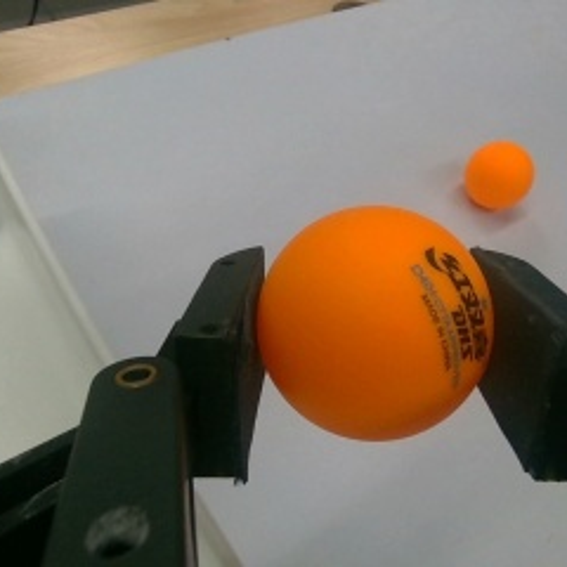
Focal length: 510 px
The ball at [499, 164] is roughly 3.7 centimetres across.
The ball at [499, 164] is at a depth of 29.5 centimetres.
